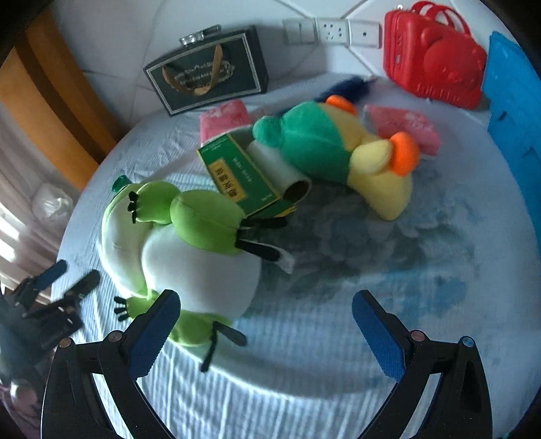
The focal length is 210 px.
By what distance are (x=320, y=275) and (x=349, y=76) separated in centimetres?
53.2

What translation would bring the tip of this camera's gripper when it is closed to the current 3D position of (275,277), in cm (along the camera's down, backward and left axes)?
(1.7, -9.8, -0.9)

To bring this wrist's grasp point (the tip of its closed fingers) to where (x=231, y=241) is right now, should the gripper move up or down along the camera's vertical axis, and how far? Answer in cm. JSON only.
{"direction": "up", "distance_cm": 2.8}

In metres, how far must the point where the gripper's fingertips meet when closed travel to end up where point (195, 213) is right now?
0.07

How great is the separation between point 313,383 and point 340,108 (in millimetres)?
298

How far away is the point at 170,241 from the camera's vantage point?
0.537 ft

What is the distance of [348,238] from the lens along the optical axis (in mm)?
229

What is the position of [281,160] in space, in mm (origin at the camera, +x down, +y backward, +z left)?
(-82, -241, -18)

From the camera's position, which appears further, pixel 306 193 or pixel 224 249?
pixel 306 193

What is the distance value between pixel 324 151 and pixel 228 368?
249 mm

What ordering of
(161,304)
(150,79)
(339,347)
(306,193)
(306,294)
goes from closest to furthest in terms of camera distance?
(161,304) < (339,347) < (306,294) < (306,193) < (150,79)

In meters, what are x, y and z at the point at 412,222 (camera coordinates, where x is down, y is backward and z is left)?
(-0.008, -0.218, -0.187)

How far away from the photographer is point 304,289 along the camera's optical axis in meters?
0.21

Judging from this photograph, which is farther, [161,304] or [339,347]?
[339,347]

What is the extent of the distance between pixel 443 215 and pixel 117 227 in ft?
1.31

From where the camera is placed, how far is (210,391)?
17.7 centimetres

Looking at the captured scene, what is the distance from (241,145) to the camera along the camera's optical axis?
306mm

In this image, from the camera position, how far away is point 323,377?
165 millimetres

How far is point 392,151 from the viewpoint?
0.16 meters

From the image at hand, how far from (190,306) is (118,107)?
0.79 meters

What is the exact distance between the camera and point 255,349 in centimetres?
19.4

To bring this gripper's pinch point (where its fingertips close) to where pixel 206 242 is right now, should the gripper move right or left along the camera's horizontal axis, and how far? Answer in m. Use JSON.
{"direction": "left", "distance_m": 0.045}

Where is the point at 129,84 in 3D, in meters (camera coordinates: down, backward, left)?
(-0.476, -0.450, 0.450)

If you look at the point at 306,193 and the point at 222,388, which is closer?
the point at 222,388

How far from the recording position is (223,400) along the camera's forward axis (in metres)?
0.17

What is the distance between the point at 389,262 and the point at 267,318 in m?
0.15

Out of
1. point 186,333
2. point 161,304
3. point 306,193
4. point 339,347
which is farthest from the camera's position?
point 306,193
